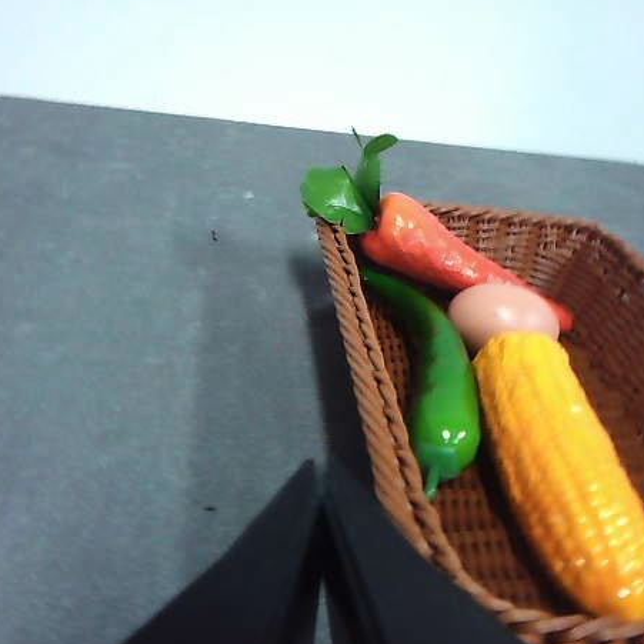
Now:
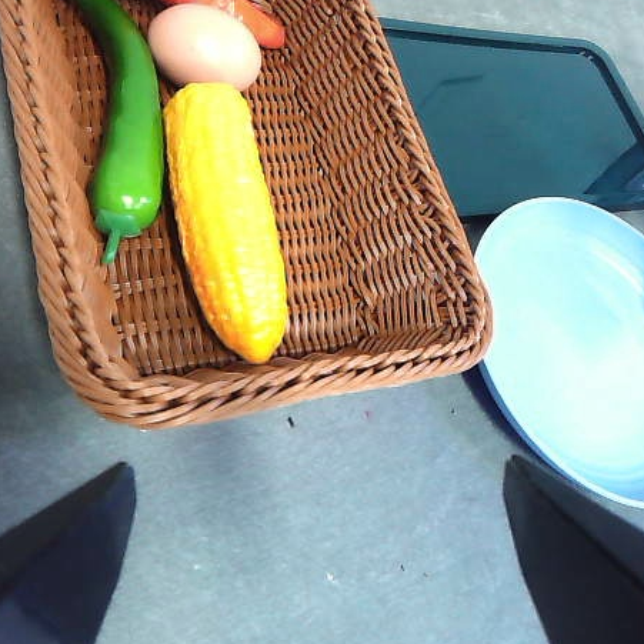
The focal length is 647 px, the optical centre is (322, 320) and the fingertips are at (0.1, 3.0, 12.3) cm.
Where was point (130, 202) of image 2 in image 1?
[449, 436]
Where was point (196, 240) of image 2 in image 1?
[529, 472]
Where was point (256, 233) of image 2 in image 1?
[603, 463]
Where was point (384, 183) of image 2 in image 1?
out of view
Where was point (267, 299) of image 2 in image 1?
[634, 540]
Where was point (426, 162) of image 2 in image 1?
out of view
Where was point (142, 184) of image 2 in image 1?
[460, 419]
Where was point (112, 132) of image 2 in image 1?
[425, 377]
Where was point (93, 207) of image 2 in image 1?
[412, 441]
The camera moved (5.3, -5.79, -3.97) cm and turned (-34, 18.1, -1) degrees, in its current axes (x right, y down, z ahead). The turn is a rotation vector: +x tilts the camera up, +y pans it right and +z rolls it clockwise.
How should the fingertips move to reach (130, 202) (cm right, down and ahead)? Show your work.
Same point in image 1: (449, 436)
Lens distortion: small
Without the rotation = (449, 436) rotated by (34, -18.1, 1) degrees = (239, 32)
Disparity in y = 32 - 202 = -170 px
Pixels from centre = 32 - 320 = -288 px
Depth = (focal length * move down - pixels from centre * move ahead) / disparity = (647 * (-5.79) - (-288) * (-3.97)) / (-170) = (-3746.13 - 1143.36) / (-170) = -4889.49 / (-170) = 28.8 cm
Right of the camera = (x - centre x) * depth / focal length = (130 - 322) * 28.8 / 647 = -8.5 cm
Down from the camera = (y - centre y) * depth / focal length = (202 - 320) * 28.8 / 647 = -5.3 cm
Offset = (right, down, depth) - fingertips = (-8.5, -5.3, 28.8) - (0.1, 3.0, 12.3) = (-8.6, -8.3, 16.5) cm
Is that point where the fingertips would close? no
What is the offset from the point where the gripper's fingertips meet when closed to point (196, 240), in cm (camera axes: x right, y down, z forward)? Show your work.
Same point in image 1: (529, 472)
Lens distortion: small
Without the rotation = (529, 472) rotated by (34, -18.1, 1) degrees = (317, 75)
Disparity in y = 75 - 240 = -165 px
Pixels from centre = 75 - 320 = -245 px
Depth = (focal length * move down - pixels from centre * move ahead) / disparity = (647 * (-5.79) - (-245) * (-3.97)) / (-165) = (-3746.13 - 972.65) / (-165) = -4718.78 / (-165) = 28.6 cm
Right of the camera = (x - centre x) * depth / focal length = (196 - 322) * 28.6 / 647 = -5.6 cm
Down from the camera = (y - centre y) * depth / focal length = (240 - 320) * 28.6 / 647 = -3.5 cm
Offset = (right, down, depth) - fingertips = (-5.6, -3.5, 28.6) - (0.1, 3.0, 12.3) = (-5.7, -6.5, 16.3) cm
Is that point where the fingertips would close? no
